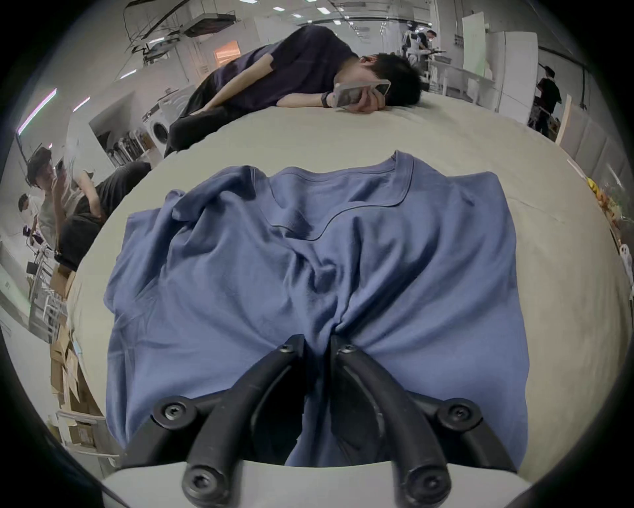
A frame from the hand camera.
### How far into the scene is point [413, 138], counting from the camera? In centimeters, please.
Around 23.8 centimeters.

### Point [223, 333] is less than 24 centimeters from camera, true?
yes

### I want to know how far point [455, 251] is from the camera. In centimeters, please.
Roughly 10.7 centimeters from the viewpoint.

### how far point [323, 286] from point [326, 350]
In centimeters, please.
Approximately 3.7 centimeters.

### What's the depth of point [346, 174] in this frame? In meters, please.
0.158 meters from the camera.

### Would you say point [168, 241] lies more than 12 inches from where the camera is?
no

